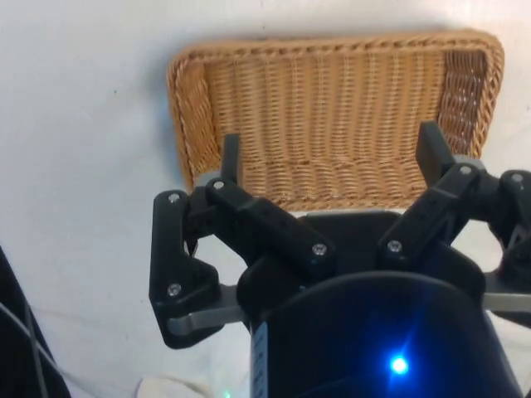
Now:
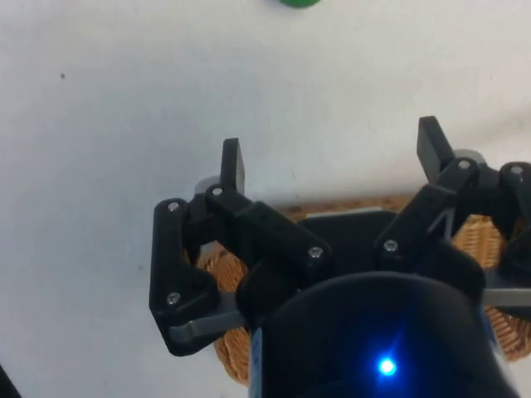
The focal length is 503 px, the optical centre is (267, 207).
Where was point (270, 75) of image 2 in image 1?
out of view
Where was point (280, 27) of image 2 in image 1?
out of view
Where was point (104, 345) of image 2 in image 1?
[75, 179]
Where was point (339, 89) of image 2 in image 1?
out of view
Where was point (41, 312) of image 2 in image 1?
[16, 136]
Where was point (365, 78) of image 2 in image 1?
out of view
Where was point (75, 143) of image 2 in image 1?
out of view
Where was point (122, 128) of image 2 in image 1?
out of view
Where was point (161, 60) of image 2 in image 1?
out of view
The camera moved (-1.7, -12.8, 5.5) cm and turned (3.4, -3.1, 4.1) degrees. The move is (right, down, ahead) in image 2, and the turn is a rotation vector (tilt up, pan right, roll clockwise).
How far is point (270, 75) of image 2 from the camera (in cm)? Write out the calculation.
Match in image 1: out of view, so can't triangulate
Estimated depth ≈ 36.6 cm
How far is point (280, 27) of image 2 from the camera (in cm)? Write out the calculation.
Match in image 1: out of view, so can't triangulate
Estimated depth ≈ 34.6 cm
